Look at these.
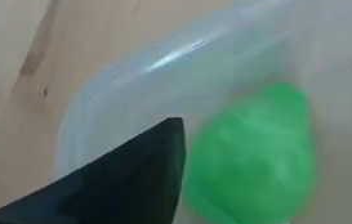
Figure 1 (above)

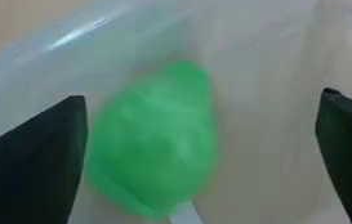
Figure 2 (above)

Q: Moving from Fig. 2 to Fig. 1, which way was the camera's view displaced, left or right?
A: left
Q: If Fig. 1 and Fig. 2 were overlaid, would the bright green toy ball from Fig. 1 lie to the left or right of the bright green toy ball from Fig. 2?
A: right
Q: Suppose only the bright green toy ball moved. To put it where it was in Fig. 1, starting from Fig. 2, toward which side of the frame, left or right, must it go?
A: right
